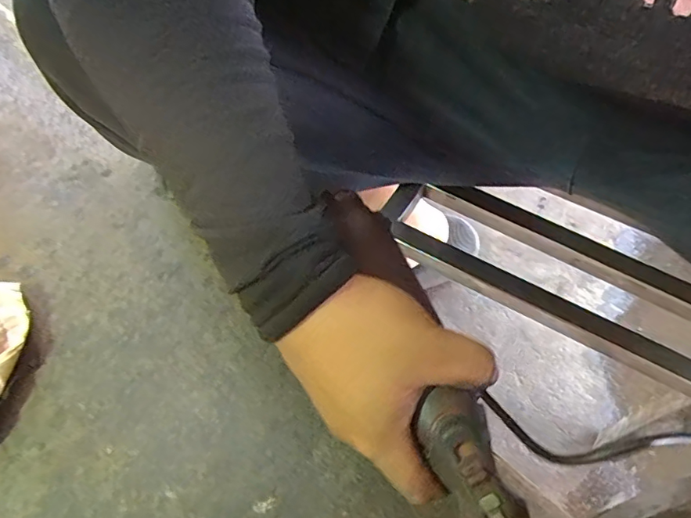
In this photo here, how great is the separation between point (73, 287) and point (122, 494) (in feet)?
0.561

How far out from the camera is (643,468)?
1.659 feet

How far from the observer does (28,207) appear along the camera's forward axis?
1.449ft

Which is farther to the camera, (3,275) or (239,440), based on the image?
(3,275)

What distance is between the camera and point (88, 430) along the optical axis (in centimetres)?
33.3

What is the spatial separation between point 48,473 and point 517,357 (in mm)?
479

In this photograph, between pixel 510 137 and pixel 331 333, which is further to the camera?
pixel 510 137

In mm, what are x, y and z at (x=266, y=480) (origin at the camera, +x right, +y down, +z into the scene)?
(-51, 143, 312)

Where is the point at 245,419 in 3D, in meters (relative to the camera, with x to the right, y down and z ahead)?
(-0.068, 0.109, 0.332)

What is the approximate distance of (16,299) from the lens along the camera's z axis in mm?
377

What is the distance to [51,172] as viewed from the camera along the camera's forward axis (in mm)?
462

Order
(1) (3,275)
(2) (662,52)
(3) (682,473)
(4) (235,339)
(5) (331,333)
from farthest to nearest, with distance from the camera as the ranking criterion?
(3) (682,473) → (1) (3,275) → (4) (235,339) → (5) (331,333) → (2) (662,52)

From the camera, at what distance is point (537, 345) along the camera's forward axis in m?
0.587

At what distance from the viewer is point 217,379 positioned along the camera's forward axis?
350 millimetres

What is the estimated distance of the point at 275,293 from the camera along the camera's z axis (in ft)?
0.708

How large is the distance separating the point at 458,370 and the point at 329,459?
0.468ft

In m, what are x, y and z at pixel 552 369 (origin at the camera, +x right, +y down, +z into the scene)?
(0.238, 0.129, 0.572)

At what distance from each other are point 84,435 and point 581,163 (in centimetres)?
37.0

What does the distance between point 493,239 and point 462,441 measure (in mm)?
474

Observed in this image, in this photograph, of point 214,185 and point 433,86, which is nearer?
point 214,185

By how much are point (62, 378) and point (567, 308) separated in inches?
15.62

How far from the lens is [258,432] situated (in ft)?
1.072

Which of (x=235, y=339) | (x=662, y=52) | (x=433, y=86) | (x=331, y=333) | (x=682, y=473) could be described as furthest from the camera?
(x=682, y=473)
